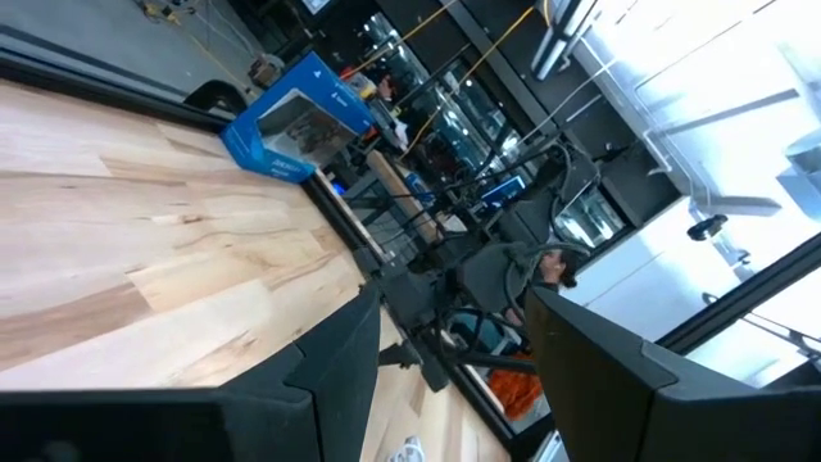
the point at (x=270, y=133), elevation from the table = 5.6 centimeters
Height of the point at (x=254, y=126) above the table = 4.8 centimeters
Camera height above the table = 23.6 centimeters
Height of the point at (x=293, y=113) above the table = 10.1 centimeters
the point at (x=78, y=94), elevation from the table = 0.0 centimeters
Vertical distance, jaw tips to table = 21.4 centimeters
